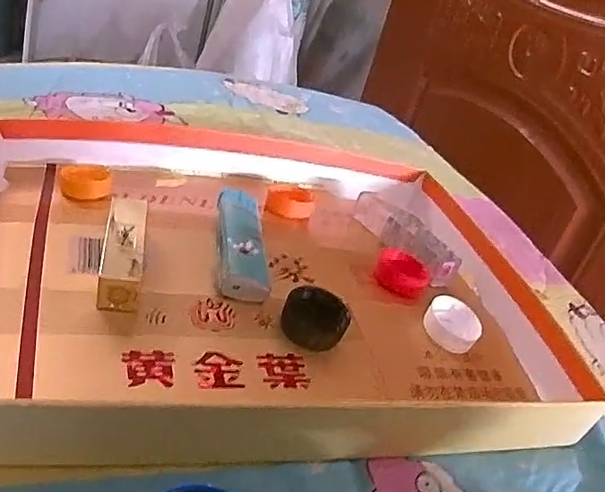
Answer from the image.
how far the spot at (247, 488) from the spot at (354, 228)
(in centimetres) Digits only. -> 21.3
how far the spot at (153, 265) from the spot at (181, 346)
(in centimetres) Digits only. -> 5.3
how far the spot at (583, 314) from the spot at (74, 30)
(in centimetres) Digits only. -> 192.7
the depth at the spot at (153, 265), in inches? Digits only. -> 10.0
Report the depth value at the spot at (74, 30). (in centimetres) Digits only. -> 179.7
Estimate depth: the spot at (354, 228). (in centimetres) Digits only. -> 35.4
